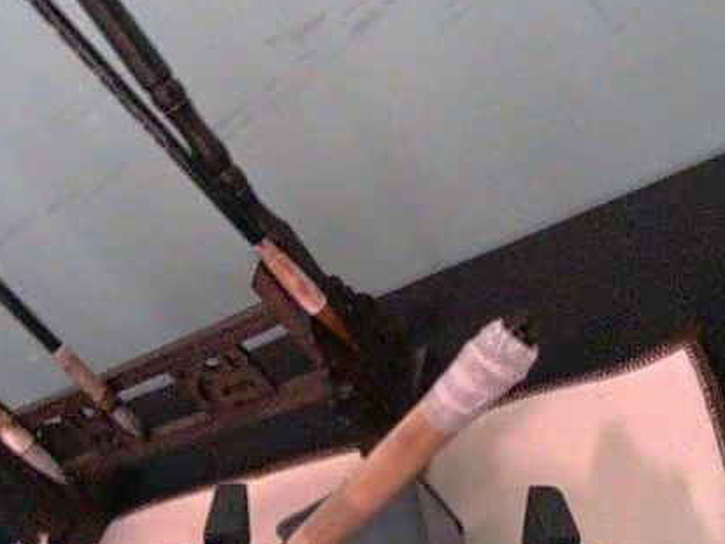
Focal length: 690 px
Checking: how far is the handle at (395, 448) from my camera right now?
190mm.
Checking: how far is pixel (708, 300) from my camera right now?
312mm.
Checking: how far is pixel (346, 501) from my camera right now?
210mm.
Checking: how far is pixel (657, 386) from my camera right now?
286mm.
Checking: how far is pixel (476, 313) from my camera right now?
412mm.
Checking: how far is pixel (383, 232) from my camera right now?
474mm.
